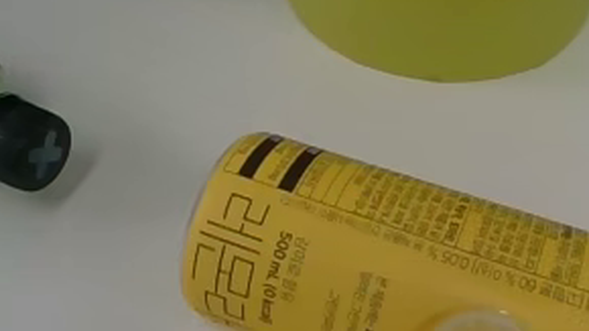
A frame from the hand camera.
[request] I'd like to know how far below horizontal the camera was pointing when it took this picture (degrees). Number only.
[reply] 49
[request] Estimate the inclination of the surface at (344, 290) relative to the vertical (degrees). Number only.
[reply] 44
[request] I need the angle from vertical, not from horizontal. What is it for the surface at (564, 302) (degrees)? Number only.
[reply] 76
